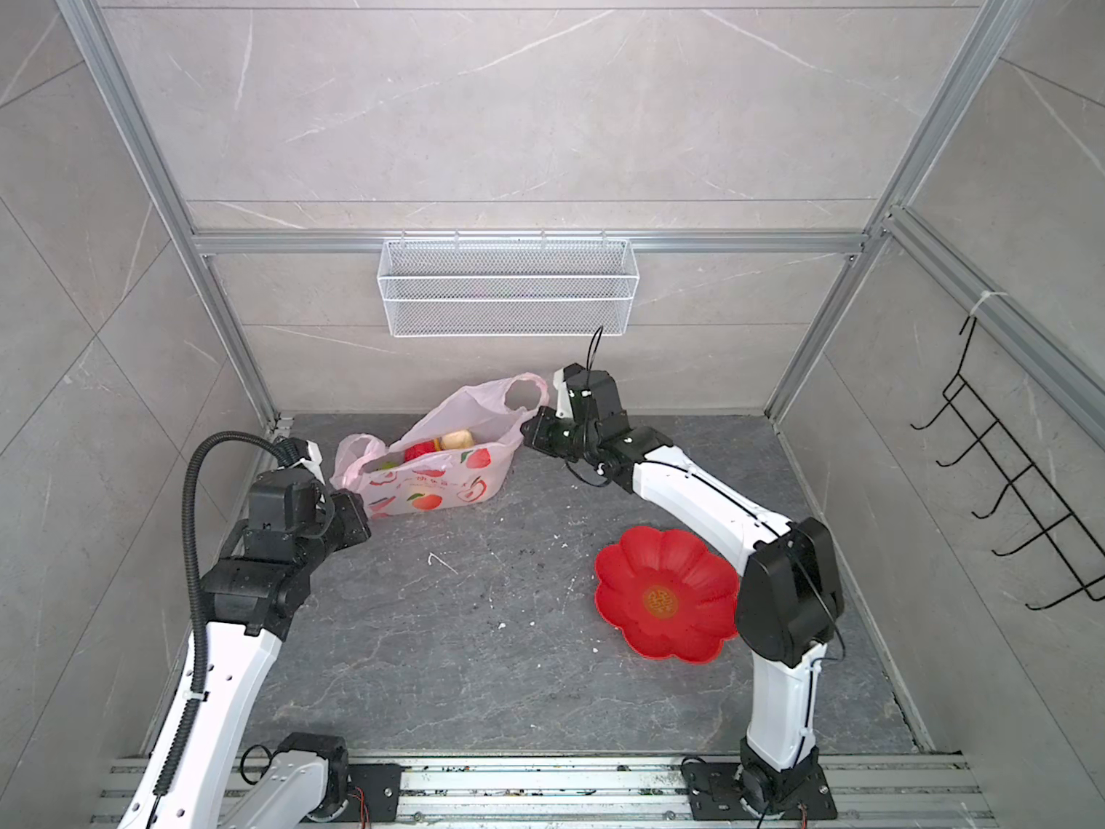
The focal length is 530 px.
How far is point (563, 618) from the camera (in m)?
0.92
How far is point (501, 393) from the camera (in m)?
0.94
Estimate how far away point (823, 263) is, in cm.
98.6
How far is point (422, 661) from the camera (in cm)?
87.3
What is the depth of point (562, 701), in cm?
83.5
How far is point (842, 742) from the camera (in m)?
0.80
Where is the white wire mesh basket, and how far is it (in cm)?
(537, 295), 95.8 cm
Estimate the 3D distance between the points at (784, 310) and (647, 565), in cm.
58.1
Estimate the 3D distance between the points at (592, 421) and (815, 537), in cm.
28.9
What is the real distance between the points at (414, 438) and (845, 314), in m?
0.87
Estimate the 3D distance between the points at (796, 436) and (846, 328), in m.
0.27
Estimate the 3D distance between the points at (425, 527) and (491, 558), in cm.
14.9
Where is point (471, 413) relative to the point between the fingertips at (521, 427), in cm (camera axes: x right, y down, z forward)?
-8.9, -3.1, 6.9
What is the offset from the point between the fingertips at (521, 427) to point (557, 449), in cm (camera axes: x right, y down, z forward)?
4.9, 3.9, -10.5
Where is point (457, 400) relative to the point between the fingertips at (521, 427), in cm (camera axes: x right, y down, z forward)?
-11.3, -5.2, 5.7
